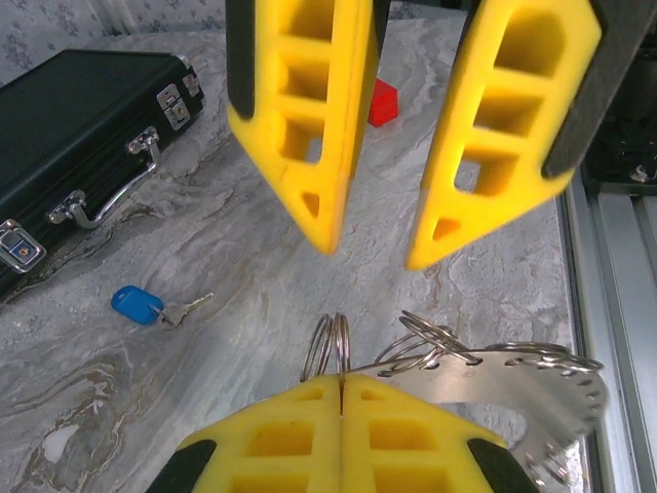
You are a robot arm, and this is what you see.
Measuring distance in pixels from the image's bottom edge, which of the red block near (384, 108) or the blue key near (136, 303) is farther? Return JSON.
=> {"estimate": "the red block"}
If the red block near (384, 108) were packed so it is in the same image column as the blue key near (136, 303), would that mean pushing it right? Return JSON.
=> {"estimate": "no"}
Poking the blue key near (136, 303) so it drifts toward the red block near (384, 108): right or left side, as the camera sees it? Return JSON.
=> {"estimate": "left"}
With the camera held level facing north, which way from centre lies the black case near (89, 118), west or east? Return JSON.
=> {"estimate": "west"}
